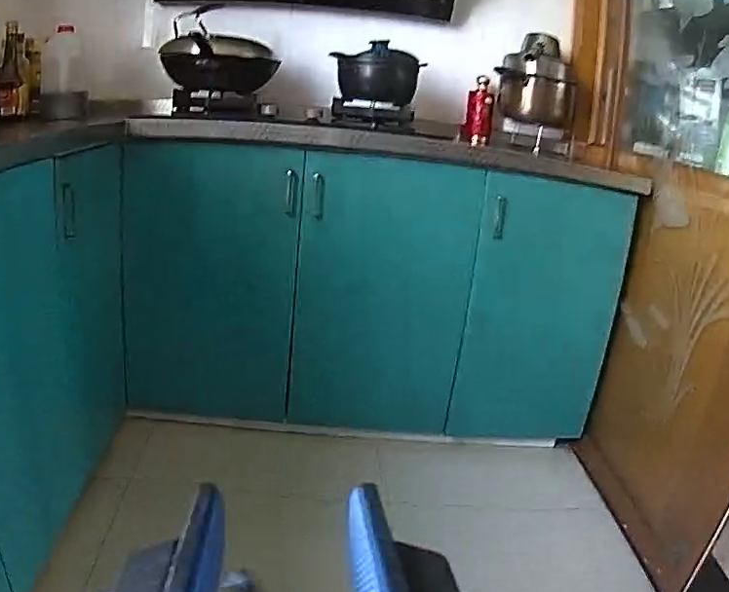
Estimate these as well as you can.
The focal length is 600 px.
Operator: Work out whether point <632, 58> or point <674, 368> is the more distant one.
Robot: Farther: point <632, 58>
Operator: distance camera point <83, 528>
I need it in meters.
Robot: The camera is 1.08 m from point <83, 528>.
Operator: how far away is point <453, 391> from the camera in this shot
I need it in meters.
Robot: 1.56 m or so.
Operator: Tell me if point <233, 247> is beyond 3 m from the camera. Return a boolean.
Robot: false
Operator: depth from camera for point <439, 241>
I need it in meters.
Robot: That's 1.43 m.
